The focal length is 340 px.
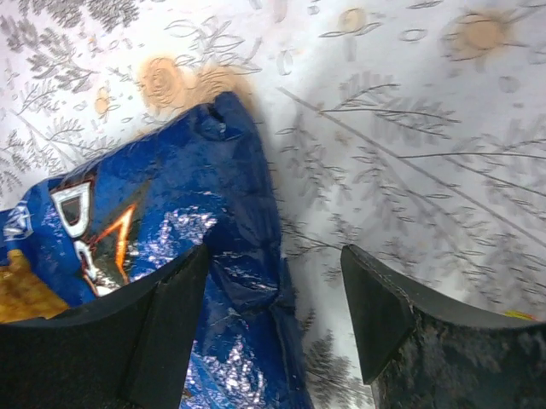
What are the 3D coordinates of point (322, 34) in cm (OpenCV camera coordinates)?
(2.0, -7.6, 14.5)

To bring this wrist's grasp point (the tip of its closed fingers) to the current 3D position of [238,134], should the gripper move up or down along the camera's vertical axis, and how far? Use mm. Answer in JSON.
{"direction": "up", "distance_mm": 51}

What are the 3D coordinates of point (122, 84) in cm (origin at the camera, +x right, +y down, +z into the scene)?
(-9.3, -7.5, 20.0)

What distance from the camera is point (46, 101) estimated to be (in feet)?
0.767

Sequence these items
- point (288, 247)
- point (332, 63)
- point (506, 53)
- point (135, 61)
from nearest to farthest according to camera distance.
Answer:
point (506, 53), point (332, 63), point (288, 247), point (135, 61)

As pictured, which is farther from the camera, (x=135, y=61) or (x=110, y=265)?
(x=135, y=61)

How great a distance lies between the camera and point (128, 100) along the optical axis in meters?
0.200

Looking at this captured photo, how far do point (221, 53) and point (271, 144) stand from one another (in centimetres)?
5.4

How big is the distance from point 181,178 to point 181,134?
2.0cm

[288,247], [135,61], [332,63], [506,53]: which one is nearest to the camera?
[506,53]

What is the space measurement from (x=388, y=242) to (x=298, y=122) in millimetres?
68

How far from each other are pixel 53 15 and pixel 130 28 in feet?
0.236

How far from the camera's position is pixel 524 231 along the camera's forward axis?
12.3cm

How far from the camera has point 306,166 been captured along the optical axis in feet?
0.514

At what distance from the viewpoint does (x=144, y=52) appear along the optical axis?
7.42 inches

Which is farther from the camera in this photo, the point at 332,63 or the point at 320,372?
the point at 320,372

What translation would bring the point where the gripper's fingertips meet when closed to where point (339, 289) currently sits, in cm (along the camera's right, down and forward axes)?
(3.1, 2.0, 0.9)

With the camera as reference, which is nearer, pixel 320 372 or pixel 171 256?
pixel 171 256

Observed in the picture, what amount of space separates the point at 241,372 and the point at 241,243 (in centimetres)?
5.7

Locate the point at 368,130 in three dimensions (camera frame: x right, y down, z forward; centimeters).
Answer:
(3.9, -3.3, 14.2)

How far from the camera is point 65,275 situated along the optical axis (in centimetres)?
18.3

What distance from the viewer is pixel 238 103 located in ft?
0.517

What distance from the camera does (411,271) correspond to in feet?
0.468

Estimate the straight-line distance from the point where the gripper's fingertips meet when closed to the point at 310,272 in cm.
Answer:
2.6

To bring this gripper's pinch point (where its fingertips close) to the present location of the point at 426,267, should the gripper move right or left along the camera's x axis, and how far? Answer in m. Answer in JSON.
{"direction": "right", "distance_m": 0.064}

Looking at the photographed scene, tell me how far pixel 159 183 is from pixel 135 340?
0.085 m

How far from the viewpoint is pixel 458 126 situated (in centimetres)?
12.8
